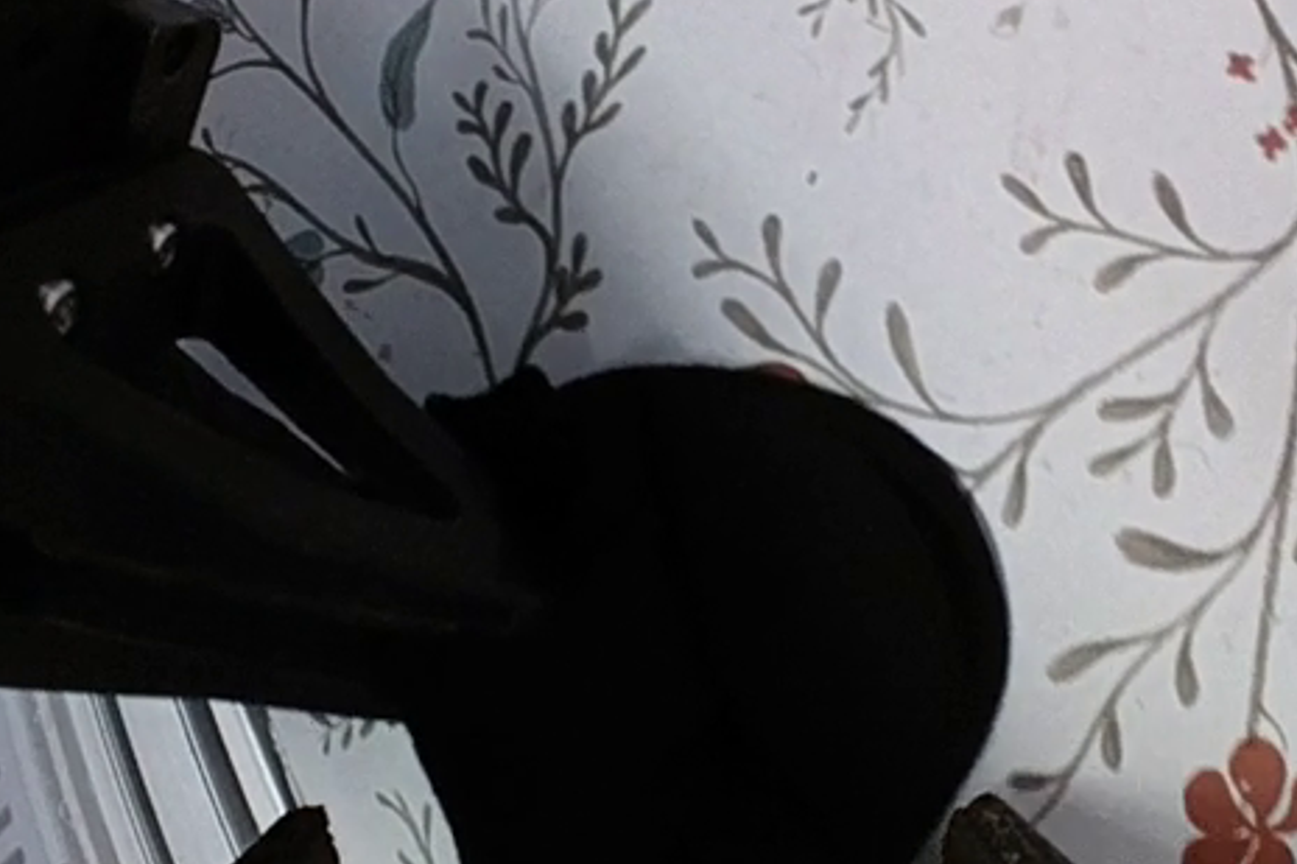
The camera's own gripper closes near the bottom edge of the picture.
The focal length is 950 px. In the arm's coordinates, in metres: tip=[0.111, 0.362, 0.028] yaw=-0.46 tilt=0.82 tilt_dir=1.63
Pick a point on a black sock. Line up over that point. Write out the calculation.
Black sock: at (739, 627)
Going straight down, the gripper lands at: (676, 838)
Offset right in the picture ≈ 0.008 m
Offset up in the picture ≈ 0.025 m
Picture right, in the arm's axes = (cos(yaw), sin(yaw)) = (cos(-0.46), sin(-0.46)) = (0.896, -0.444)
Picture up, in the arm's axes = (-sin(yaw), cos(yaw)) = (0.444, 0.896)
Move = offset right × picture right + offset up × picture up = 0.008 × (0.896, -0.444) + 0.025 × (0.444, 0.896) = (0.018, 0.019) m
Goal = tip + move = (0.111, 0.362) + (0.018, 0.019) = (0.129, 0.381) m
Distance to move = √(0.018² + 0.019²) = 0.026 m
Lined up to begin with (within 0.02 m)? 0.026 ≥ 0.02, so no
